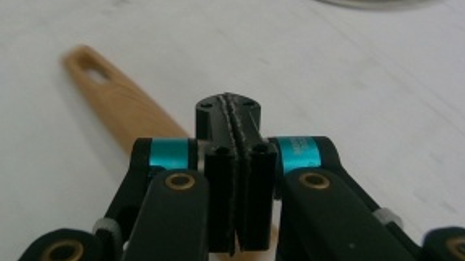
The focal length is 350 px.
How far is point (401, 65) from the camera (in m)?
0.166
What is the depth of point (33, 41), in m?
0.180
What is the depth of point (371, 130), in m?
0.150
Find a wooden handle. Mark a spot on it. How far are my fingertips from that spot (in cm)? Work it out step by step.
Where the fingertips would meet: pixel (215, 132), depth ~ 11.2 cm
Wooden handle: pixel (132, 115), depth ~ 14.7 cm
Forward = object depth - fingertip depth = 14.7 - 11.2 = 3.5 cm
Right of the fingertips ~ -3.2 cm
Down from the fingertips ~ -0.5 cm
Distance = sqrt(forward**2 + right**2 + down**2) = sqrt(3.5**2 + (-3.2)**2 + (-0.5)**2) = 4.8 cm
